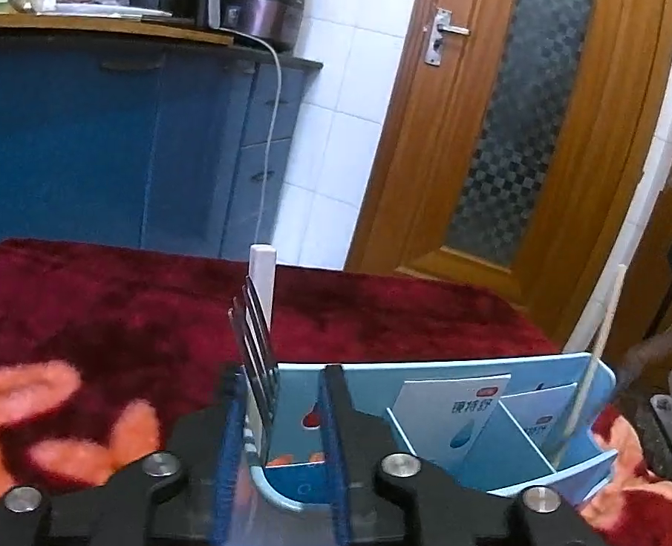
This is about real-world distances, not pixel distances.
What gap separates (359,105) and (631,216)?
992 millimetres

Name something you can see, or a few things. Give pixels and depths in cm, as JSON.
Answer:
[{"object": "light box", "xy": [482, 448], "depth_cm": 20.6}]

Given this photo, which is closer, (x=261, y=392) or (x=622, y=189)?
(x=261, y=392)

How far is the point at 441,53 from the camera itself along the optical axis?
123.4 centimetres

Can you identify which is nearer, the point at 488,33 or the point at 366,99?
the point at 488,33

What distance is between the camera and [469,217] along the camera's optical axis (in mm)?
1432

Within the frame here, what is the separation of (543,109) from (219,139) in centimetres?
96.7

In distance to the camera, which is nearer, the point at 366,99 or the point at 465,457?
the point at 465,457

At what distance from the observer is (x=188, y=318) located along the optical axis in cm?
33.2

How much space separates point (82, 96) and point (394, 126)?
98.2cm

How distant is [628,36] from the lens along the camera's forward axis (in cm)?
108.4

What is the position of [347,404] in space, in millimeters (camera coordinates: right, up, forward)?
(3, -29, 100)

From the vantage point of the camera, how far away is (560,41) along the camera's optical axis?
1.154 metres

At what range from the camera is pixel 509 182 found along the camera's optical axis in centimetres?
136.2

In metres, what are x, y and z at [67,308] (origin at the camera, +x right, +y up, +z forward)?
(-0.194, -0.028, 0.292)

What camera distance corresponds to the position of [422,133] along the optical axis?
134.2 centimetres

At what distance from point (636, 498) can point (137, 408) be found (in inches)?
14.14

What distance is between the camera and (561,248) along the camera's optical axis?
1.395 m
